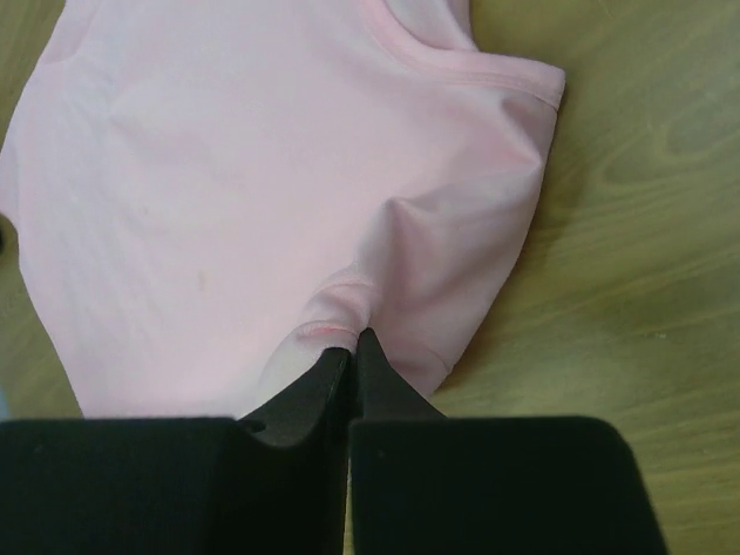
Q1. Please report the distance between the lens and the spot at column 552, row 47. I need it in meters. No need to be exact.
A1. Maybe 0.19m.

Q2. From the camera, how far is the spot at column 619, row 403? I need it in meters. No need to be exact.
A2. Close to 0.20m.

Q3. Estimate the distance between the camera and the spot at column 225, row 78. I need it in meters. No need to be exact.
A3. The depth is 0.29m.

